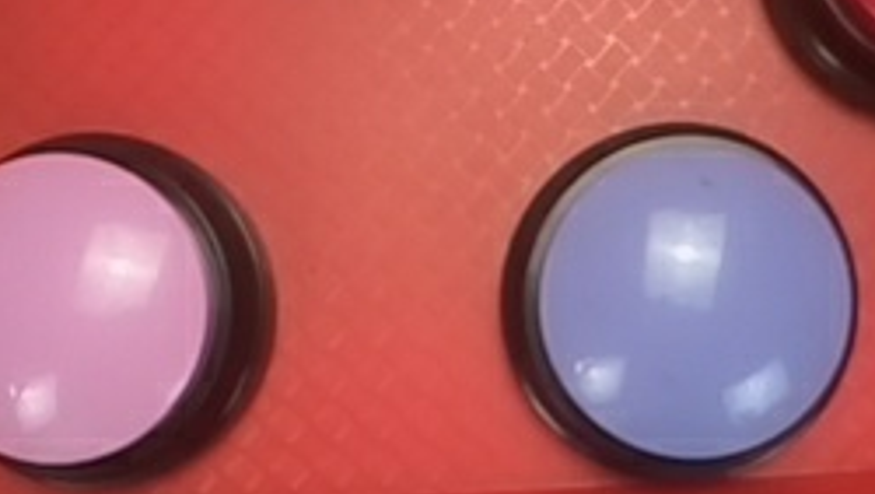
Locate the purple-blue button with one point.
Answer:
684,289
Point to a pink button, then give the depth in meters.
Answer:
68,313, 0.247m
